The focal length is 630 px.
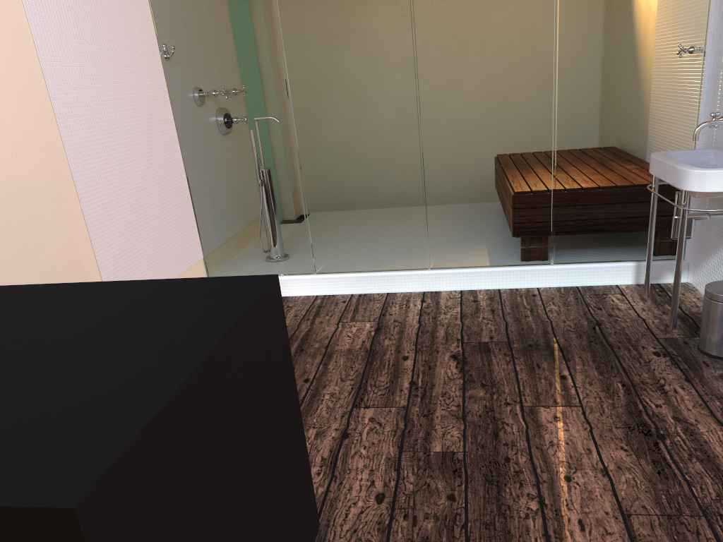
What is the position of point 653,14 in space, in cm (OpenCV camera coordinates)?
(140, -135, 299)

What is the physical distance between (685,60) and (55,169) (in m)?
2.91

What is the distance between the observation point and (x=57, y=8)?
2526 mm

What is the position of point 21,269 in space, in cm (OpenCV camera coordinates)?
(-121, -10, 223)

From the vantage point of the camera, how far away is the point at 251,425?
127 cm

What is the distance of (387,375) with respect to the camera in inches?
105

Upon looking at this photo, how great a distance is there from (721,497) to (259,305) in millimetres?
1425

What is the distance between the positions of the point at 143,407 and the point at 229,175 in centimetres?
282

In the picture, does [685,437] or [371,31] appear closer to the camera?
[685,437]

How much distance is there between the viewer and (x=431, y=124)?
3.31 meters

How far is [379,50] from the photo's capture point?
10.6 feet

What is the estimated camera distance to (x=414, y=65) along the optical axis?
322 centimetres

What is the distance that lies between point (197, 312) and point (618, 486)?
1.35 m

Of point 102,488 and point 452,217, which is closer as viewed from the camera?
point 102,488

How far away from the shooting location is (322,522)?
1.83 metres

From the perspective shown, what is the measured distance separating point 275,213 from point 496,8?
5.20 ft

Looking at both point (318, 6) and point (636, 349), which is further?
point (318, 6)

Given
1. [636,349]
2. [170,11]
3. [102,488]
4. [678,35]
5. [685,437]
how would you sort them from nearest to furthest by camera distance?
[102,488] < [685,437] < [636,349] < [678,35] < [170,11]

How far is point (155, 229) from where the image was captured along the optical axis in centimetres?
321

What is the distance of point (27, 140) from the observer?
2.30m

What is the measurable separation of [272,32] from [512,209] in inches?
62.4

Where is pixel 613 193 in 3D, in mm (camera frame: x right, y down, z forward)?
(1330, -544, 3305)

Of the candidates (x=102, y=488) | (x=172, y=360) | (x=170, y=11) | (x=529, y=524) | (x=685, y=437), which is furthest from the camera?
(x=170, y=11)
